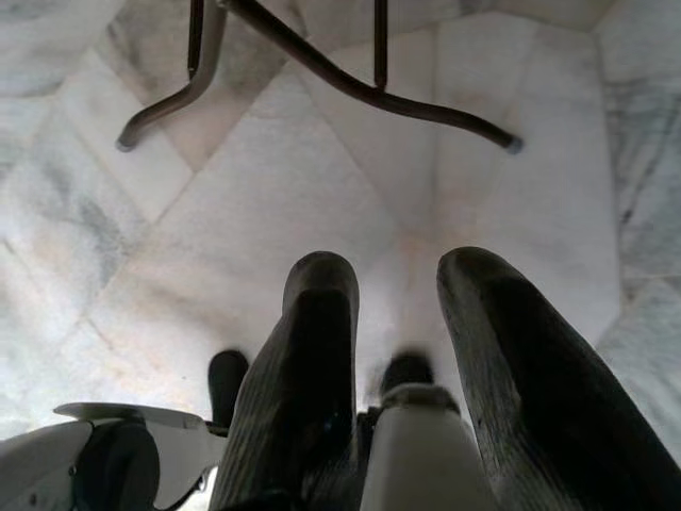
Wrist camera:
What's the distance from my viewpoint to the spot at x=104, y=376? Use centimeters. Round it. 67 cm, roughly.
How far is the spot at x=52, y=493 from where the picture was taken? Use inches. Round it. It's about 11 in away.
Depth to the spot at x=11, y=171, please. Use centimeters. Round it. 73 cm, roughly.
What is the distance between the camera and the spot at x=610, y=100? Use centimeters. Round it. I'd estimate 62 cm.
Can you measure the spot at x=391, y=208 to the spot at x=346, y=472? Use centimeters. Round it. Approximately 59 cm.
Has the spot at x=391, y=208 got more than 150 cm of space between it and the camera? No
